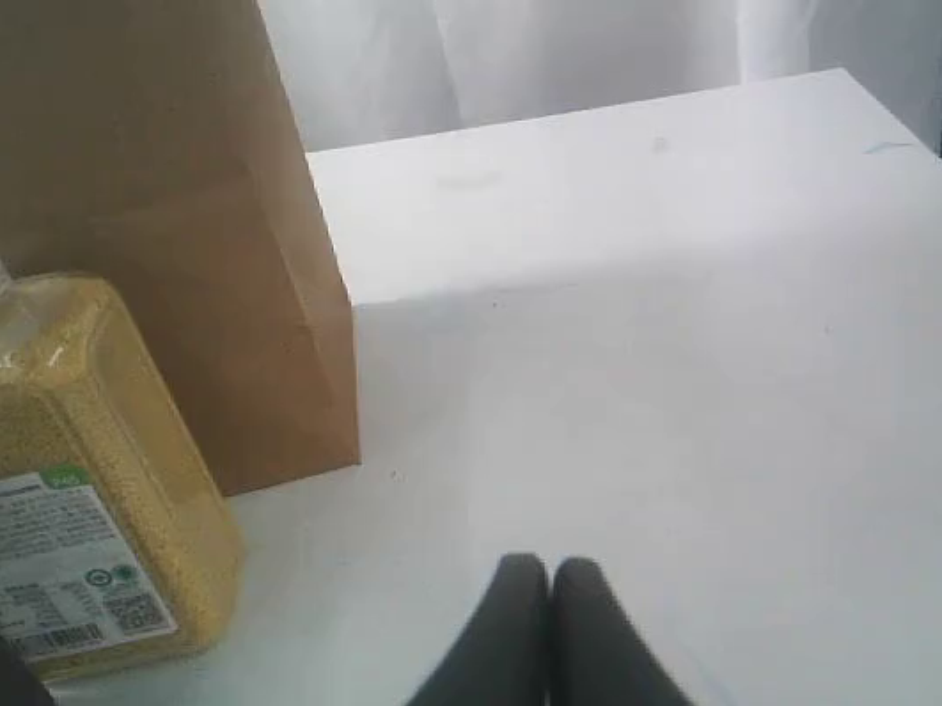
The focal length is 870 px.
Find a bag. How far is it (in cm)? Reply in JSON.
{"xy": [146, 160], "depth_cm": 29.1}
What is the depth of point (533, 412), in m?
0.409
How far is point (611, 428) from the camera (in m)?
0.391
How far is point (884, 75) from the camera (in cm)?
76.5
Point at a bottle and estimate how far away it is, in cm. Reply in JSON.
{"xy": [110, 533], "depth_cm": 27.8}
